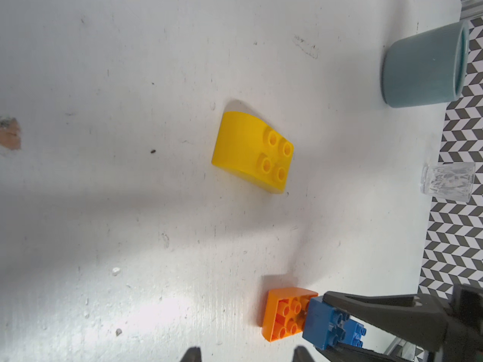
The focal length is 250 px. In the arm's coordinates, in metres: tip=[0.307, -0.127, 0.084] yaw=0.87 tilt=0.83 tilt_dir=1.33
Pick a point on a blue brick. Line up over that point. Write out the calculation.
Blue brick: pixel (327, 327)
Where the gripper would land: (148, 291)
Error right in the picture: about 0.120 m
Error up in the picture: about -0.051 m
Picture right, in the arm's axes = (cos(yaw), sin(yaw)) = (cos(0.87), sin(0.87)) = (0.645, 0.764)
Picture up, in the arm's axes = (-sin(yaw), cos(yaw)) = (-0.764, 0.645)
Move = error right * picture right + error up * picture up = 0.120 * (0.645, 0.764) + (-0.051) * (-0.764, 0.645) = (0.116, 0.059) m
New position = tip + move = (0.307, -0.127) + (0.116, 0.059) = (0.423, -0.068) m
Distance to move = sqrt(0.116^2 + 0.059^2) = 0.130 m
Lined up already (within 0.02 m)? 0.130 >= 0.02, so no
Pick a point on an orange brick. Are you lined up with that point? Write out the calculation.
Orange brick: pixel (282, 315)
Where the gripper would land: (148, 291)
Error right in the picture: about 0.098 m
Error up in the picture: about -0.044 m
Picture right, in the arm's axes = (cos(yaw), sin(yaw)) = (cos(0.87), sin(0.87)) = (0.645, 0.764)
Picture up, in the arm's axes = (-sin(yaw), cos(yaw)) = (-0.764, 0.645)
Move = error right * picture right + error up * picture up = 0.098 * (0.645, 0.764) + (-0.044) * (-0.764, 0.645) = (0.097, 0.046) m
New position = tip + move = (0.307, -0.127) + (0.097, 0.046) = (0.404, -0.081) m
Distance to move = sqrt(0.097^2 + 0.046^2) = 0.107 m
Lined up (within 0.02 m)? 0.107 >= 0.02, so no
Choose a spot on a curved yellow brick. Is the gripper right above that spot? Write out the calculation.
Curved yellow brick: pixel (250, 150)
Where the gripper would land: (148, 291)
Error right in the picture: about 0.060 m
Error up in the picture: about 0.074 m
Picture right, in the arm's axes = (cos(yaw), sin(yaw)) = (cos(0.87), sin(0.87)) = (0.645, 0.764)
Picture up, in the arm's axes = (-sin(yaw), cos(yaw)) = (-0.764, 0.645)
Move = error right * picture right + error up * picture up = 0.060 * (0.645, 0.764) + 0.074 * (-0.764, 0.645) = (-0.018, 0.094) m
New position = tip + move = (0.307, -0.127) + (-0.018, 0.094) = (0.289, -0.033) m
Distance to move = sqrt((-0.018)^2 + 0.094^2) = 0.096 m
Lined up (within 0.02 m)? 0.096 >= 0.02, so no
